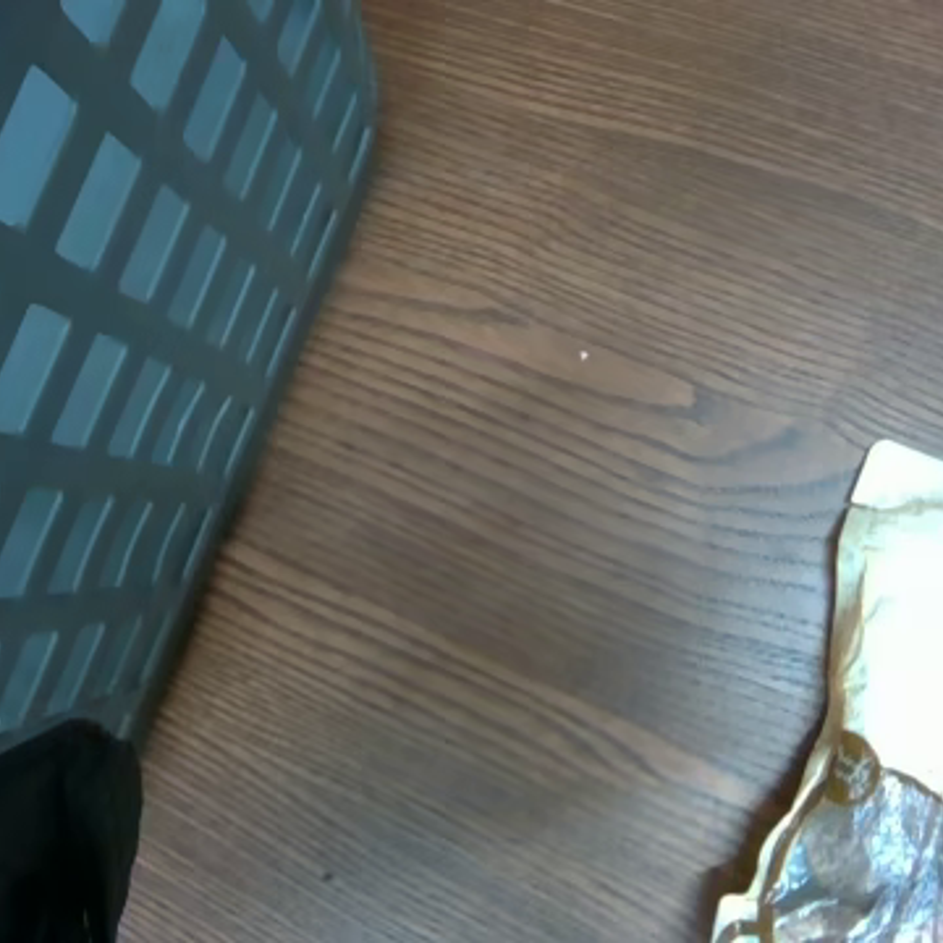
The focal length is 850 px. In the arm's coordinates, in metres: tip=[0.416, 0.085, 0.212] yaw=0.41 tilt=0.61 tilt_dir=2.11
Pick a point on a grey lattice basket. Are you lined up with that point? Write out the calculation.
Grey lattice basket: pixel (24, 187)
Spot straight below the gripper: (584, 654)
Gap right in the picture ~ -0.094 m
Gap up in the picture ~ 0.091 m
Picture right, in the arm's axes = (cos(yaw), sin(yaw)) = (cos(0.41), sin(0.41)) = (0.917, 0.399)
Picture up, in the arm's axes = (-sin(yaw), cos(yaw)) = (-0.399, 0.917)
Move = gap right * picture right + gap up * picture up = -0.094 * (0.917, 0.399) + 0.091 * (-0.399, 0.917) = (-0.123, 0.046) m
Goal = tip + move = (0.416, 0.085) + (-0.123, 0.046) = (0.293, 0.131) m
Distance to move = sqrt((-0.123)**2 + 0.046**2) = 0.131 m
Lined up (within 0.02 m)? 0.131 >= 0.02, so no
